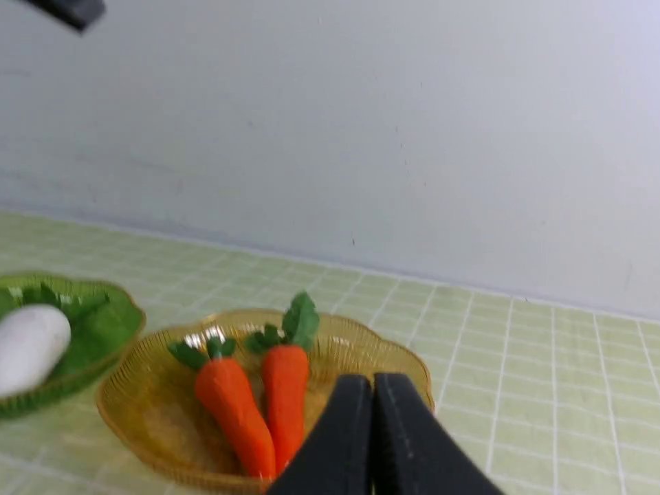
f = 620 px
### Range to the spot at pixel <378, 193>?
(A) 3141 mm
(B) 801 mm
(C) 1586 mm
(B) 801 mm

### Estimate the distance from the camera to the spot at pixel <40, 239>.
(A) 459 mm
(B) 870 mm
(B) 870 mm

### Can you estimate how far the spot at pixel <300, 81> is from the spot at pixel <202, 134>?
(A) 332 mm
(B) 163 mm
(B) 163 mm

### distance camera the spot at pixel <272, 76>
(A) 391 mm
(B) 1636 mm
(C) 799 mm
(C) 799 mm

